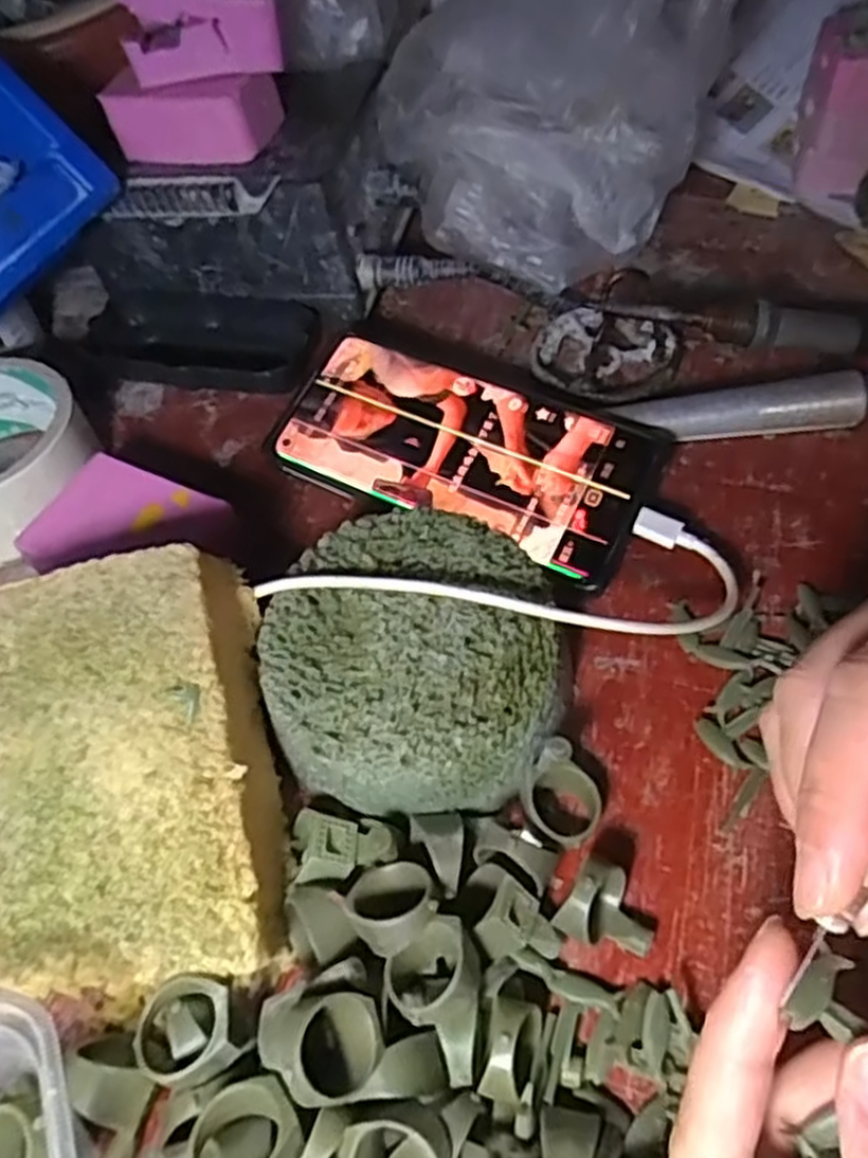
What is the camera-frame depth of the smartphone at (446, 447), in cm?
36.7
